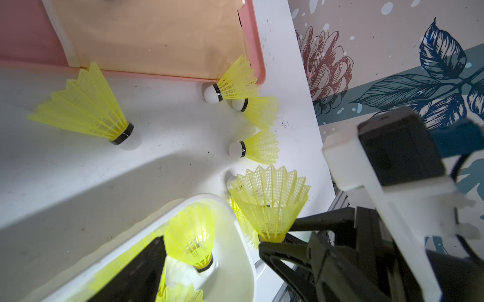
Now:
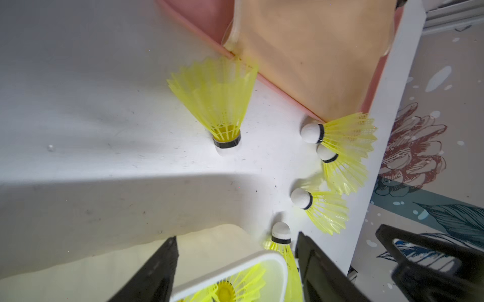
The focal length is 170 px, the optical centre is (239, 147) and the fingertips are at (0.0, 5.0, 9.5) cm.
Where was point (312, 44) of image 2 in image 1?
[167, 26]
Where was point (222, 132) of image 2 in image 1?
[106, 130]
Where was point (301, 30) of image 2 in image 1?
[147, 20]
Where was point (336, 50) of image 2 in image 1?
[194, 21]
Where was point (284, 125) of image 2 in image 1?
[184, 101]
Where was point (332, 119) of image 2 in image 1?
[222, 74]
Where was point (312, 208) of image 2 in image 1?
[252, 152]
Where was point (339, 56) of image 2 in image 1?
[200, 24]
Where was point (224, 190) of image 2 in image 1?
[155, 176]
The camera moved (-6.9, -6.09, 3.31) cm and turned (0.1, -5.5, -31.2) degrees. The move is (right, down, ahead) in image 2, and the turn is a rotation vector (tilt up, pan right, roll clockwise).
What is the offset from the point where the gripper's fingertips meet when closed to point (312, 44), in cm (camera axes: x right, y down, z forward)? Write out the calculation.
Match in image 1: (167, 26)
Lens distortion: small, but non-square pixels can throw off triangulation
Depth by eye ≈ 19.7 cm
Right of the camera ≈ 8.5 cm
Down from the camera ≈ -11.3 cm
Offset = (right, down, depth) - fingertips = (8.5, -11.3, 19.7) - (0.0, 5.0, 9.5) = (8.5, -16.3, 10.2) cm
Would the fingertips close on that exact spot? no
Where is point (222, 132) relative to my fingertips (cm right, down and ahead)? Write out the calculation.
Match in image 1: (106, 130)
Lens distortion: small
Corrected for the turn = (106, 130) rotated by (-0.1, 5.5, 31.2) degrees = (155, 73)
Parallax in x = 155 - 222 = -67 px
Pixels from centre = 155 - 239 = -84 px
Depth = (focal length * move right - pixels from centre * move ahead) / parallax = (170 * (-6.9) - (-84) * 3.31) / (-67) = (-1173 - (-278.04)) / (-67) = -894.96 / (-67) = 13.4 cm
Right of the camera = (x - centre x) * depth / focal length = (222 - 239) * 13.4 / 170 = -1.3 cm
Down from the camera = (y - centre y) * depth / focal length = (132 - 147) * 13.4 / 170 = -1.2 cm
Offset = (right, down, depth) - fingertips = (-1.3, -1.2, 13.4) - (0.0, 5.0, 9.5) = (-1.3, -6.2, 3.9) cm
Would the fingertips close on that exact spot? no
